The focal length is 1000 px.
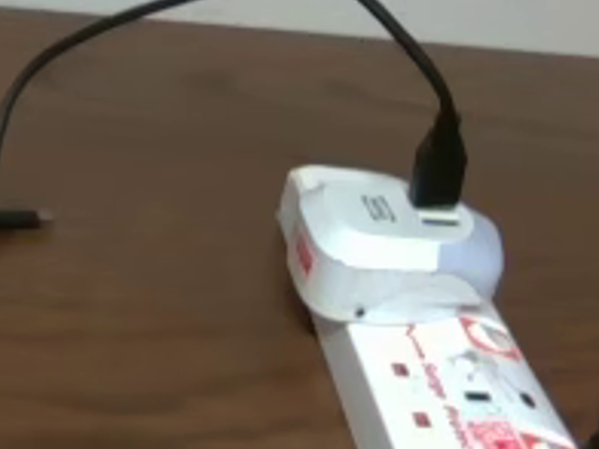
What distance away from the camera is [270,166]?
0.482 meters

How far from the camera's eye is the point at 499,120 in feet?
1.860

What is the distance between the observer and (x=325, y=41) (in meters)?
0.614

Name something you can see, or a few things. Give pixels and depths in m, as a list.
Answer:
- adapter (386, 233): 0.354 m

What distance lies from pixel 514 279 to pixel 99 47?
259 millimetres

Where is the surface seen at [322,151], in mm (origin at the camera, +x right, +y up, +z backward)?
(9, 36, -503)

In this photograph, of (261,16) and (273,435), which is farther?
(261,16)

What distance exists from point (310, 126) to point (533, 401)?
0.725 ft

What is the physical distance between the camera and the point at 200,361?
14.13 inches

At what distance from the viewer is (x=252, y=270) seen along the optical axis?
0.412 meters

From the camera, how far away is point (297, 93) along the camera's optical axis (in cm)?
55.3

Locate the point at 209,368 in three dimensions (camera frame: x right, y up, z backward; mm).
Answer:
(-33, -51, -357)

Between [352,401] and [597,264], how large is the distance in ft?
0.548

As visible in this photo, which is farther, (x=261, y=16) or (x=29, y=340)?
(x=261, y=16)

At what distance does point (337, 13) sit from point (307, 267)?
298mm

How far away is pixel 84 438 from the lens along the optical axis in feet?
1.037

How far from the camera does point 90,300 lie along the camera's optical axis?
14.65 inches
